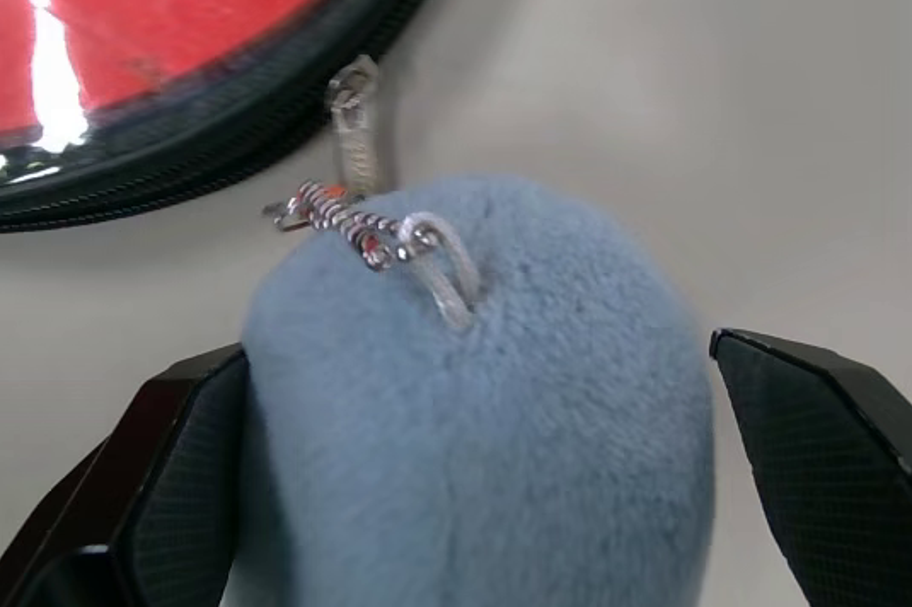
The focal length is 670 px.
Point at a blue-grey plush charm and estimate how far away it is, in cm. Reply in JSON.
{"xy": [467, 471], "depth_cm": 7.2}
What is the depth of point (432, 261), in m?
0.079
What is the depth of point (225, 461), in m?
0.079
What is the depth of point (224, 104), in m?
0.116
